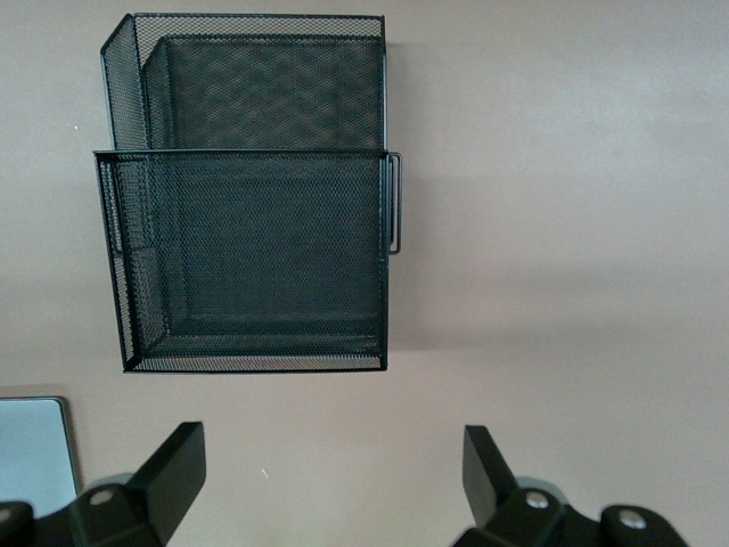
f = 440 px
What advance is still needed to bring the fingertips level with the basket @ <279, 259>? about 37.3 centimeters
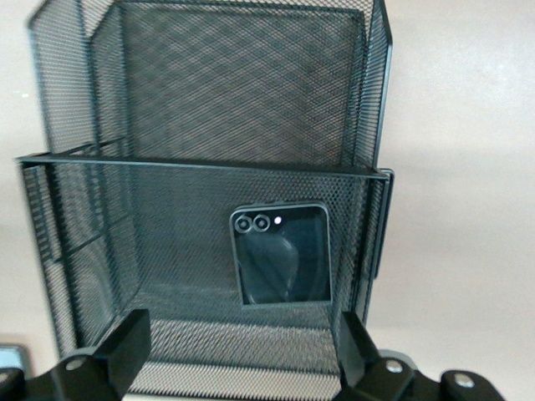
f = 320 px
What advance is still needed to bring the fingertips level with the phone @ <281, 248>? about 8.0 centimeters
